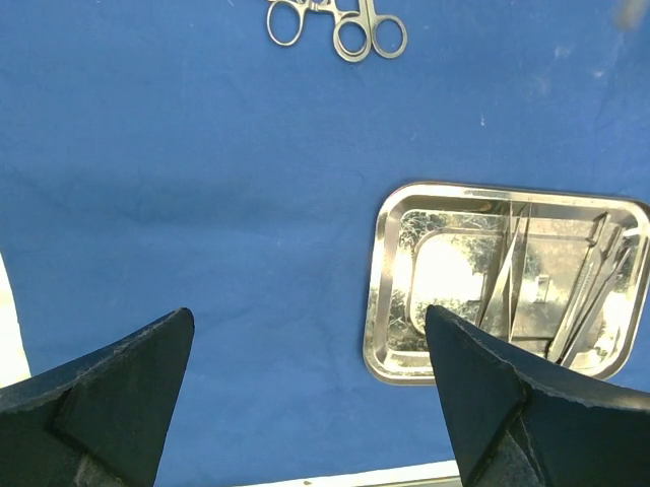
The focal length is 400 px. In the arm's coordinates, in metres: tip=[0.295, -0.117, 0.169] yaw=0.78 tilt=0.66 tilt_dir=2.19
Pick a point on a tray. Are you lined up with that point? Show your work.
Tray: pixel (391, 304)
Where the gripper would land if lowered straight down: (292, 241)
Gap right in the image ≈ 0.078 m
Gap up in the image ≈ -0.053 m
Image right, in the arm's axes = (cos(yaw), sin(yaw)) = (cos(0.78), sin(0.78)) = (0.711, 0.703)
Image up, in the arm's axes = (-sin(yaw), cos(yaw)) = (-0.703, 0.711)
Move = gap right × image right + gap up × image up = 0.078 × (0.711, 0.703) + (-0.053) × (-0.703, 0.711) = (0.093, 0.017) m
New position = tip + move = (0.295, -0.117) + (0.093, 0.017) = (0.388, -0.100) m
Length of the move = √(0.093² + 0.017²) = 0.095 m
Lined up (within 0.02 m)? 0.095 ≥ 0.02, so no
